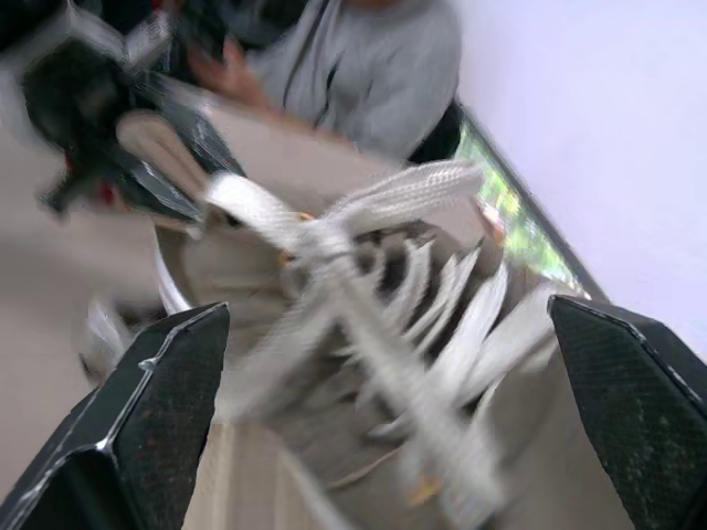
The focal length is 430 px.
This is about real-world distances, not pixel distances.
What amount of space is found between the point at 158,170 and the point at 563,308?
0.483ft

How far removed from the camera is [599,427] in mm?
82

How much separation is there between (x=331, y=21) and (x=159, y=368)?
893mm

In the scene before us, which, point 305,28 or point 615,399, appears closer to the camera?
point 615,399

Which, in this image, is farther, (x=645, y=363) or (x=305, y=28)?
(x=305, y=28)

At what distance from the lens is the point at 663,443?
64mm

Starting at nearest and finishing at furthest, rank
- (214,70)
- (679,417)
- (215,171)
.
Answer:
(679,417) < (215,171) < (214,70)

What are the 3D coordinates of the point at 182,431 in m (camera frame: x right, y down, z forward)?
(-0.029, 0.029, 0.075)

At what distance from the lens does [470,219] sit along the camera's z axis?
2.470ft

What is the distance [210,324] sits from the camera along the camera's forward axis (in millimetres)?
91

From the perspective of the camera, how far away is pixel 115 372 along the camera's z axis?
6.7cm

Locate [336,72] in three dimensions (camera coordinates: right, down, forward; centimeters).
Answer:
(-3.0, -36.8, 82.0)

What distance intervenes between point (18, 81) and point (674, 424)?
22.4cm

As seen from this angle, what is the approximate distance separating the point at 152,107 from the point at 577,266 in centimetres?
72.6

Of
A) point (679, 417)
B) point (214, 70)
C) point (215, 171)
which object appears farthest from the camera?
point (214, 70)

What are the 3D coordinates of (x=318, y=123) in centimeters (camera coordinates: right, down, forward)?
(-6.5, -27.8, 84.1)

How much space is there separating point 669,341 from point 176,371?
0.08 metres

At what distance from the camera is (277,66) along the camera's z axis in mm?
860

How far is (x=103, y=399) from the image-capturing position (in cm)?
6.2

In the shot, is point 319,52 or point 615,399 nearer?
point 615,399

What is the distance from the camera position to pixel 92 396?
63 mm

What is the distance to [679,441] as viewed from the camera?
0.06 m

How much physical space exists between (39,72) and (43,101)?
0.01 meters
